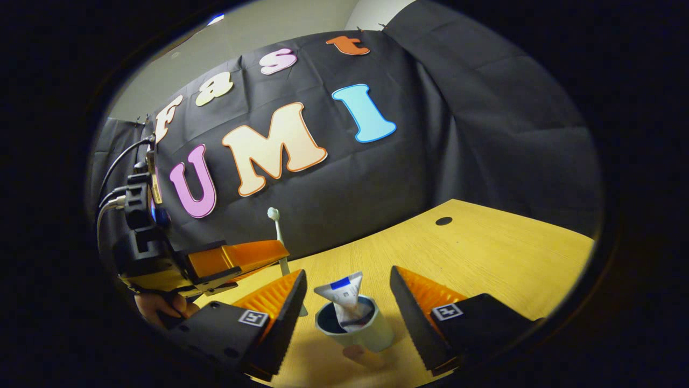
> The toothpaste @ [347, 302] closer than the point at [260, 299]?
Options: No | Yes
No
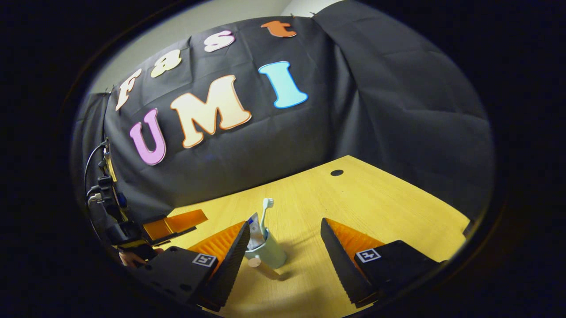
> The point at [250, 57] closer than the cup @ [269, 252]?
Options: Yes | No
No
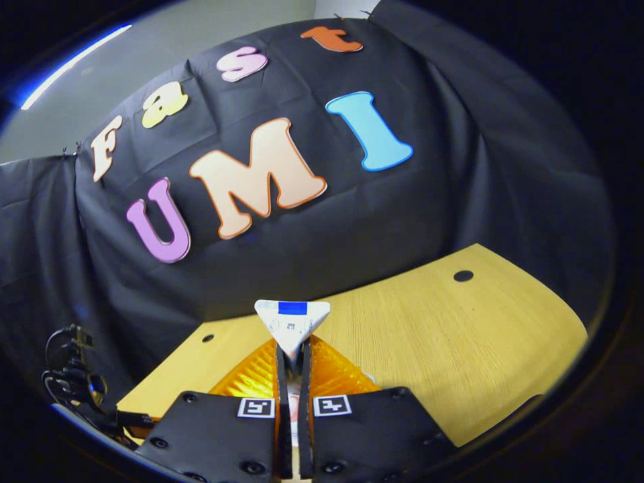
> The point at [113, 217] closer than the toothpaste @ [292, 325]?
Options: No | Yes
No
